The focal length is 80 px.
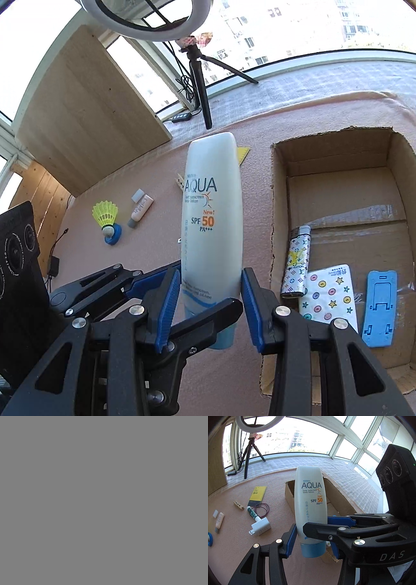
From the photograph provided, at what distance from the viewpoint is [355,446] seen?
2.990 ft

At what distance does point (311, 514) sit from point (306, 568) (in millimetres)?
162

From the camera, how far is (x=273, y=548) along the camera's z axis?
62mm

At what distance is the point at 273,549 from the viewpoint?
0.198ft

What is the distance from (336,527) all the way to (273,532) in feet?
0.596

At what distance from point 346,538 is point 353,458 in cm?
156.5

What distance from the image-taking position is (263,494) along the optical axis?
0.246m

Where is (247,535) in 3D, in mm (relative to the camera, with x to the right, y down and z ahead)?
(-180, 85, 153)

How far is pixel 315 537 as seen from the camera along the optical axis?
86mm

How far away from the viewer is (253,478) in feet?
0.882

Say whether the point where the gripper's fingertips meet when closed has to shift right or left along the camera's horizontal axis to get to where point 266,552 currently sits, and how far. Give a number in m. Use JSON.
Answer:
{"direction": "left", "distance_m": 0.045}

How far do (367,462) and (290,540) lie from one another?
1.641m

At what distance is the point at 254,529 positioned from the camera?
0.145 metres

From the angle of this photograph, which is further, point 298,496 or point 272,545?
point 298,496

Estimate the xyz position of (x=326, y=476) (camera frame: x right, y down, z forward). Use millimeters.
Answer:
(86, -171, 452)

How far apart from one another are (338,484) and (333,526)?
1.395ft

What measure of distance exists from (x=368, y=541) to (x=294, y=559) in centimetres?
19.0

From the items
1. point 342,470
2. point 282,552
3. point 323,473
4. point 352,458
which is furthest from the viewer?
point 352,458

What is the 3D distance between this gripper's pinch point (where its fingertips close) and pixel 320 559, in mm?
131

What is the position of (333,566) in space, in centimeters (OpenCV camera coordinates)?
(5.9, 18.1, 17.7)

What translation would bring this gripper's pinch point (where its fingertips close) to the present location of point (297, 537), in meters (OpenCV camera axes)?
(-0.040, 0.056, 0.075)

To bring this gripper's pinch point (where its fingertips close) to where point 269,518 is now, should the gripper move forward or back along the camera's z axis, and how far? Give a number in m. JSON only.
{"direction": "forward", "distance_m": 0.078}

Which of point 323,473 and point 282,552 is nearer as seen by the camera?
point 282,552

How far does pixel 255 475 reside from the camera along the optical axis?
29.2 cm

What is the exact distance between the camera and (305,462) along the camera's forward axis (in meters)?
0.506

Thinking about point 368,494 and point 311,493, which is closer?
point 311,493

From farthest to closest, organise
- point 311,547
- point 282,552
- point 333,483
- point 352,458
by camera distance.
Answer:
point 352,458 → point 333,483 → point 311,547 → point 282,552
